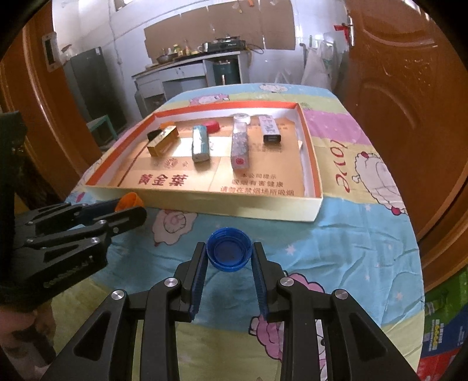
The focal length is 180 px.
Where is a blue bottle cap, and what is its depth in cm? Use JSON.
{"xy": [228, 254], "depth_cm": 11.9}
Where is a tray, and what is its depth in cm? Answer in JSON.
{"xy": [204, 200], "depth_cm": 16.1}
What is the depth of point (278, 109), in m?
0.288
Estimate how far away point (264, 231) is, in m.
0.156
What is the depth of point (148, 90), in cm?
157.8
